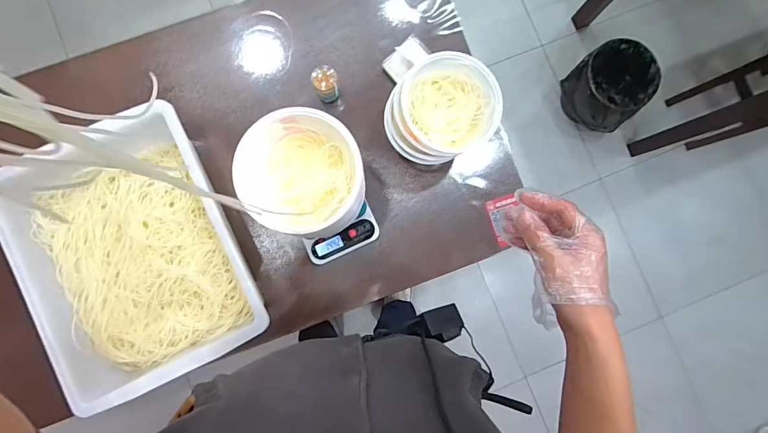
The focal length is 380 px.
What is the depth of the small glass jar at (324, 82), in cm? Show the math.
Endpoints: (325, 65), (325, 103)
Actual span ≈ 7.5 cm
Span in the image = 103 − 65 = 38 px
Depth = focal length × actual span / span in the image = 380 × 7.5 / 38 = 75.0 cm
